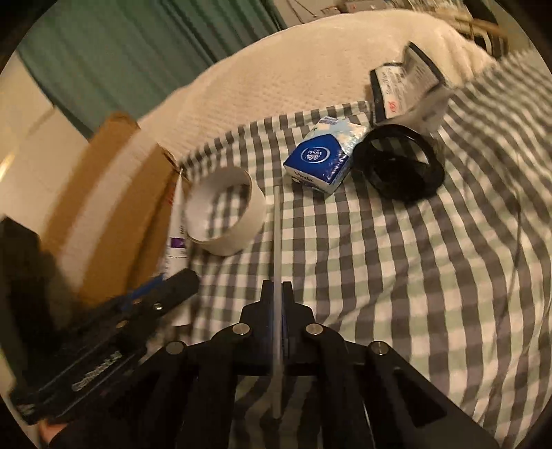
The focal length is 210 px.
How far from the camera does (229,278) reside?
0.168 m

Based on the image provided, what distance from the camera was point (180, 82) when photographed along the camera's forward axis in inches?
49.94

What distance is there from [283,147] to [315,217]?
92mm

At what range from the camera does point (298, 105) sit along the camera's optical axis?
224mm

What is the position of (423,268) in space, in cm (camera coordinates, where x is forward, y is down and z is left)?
(9.9, 2.1, -8.4)

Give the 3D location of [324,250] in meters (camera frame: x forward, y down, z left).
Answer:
(0.150, 0.014, -0.035)

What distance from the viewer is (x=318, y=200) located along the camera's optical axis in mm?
170

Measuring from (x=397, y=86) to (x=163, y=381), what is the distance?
10.62 inches

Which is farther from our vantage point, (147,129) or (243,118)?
(147,129)

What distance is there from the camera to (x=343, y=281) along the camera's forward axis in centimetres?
13.0

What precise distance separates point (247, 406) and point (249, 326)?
5.1 centimetres

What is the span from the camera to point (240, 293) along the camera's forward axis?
157 mm

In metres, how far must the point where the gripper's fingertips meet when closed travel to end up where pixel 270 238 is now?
0.053

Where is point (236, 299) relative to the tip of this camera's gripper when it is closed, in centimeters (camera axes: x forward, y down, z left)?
(2.7, 1.6, 3.1)

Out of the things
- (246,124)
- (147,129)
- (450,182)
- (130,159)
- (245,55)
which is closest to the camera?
(450,182)

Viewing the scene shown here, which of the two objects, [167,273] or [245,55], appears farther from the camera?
[245,55]

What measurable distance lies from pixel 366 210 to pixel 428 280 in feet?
0.250

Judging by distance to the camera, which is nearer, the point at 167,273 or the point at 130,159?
the point at 167,273

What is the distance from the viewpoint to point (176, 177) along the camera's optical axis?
0.766 ft

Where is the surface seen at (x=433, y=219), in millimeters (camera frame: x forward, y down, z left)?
(112, -8, -103)

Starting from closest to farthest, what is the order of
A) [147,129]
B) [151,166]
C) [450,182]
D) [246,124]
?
[450,182] < [151,166] < [246,124] < [147,129]

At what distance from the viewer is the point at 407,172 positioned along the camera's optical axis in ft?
0.395

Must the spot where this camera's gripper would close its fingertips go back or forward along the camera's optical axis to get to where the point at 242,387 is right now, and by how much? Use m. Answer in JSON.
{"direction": "back", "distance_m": 0.034}

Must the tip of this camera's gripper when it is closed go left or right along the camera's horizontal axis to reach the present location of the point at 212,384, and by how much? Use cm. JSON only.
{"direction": "left", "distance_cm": 2.0}

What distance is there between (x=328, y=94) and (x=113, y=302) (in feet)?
1.006

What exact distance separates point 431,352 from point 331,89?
272 mm

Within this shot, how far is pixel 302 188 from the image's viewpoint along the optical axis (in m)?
0.185
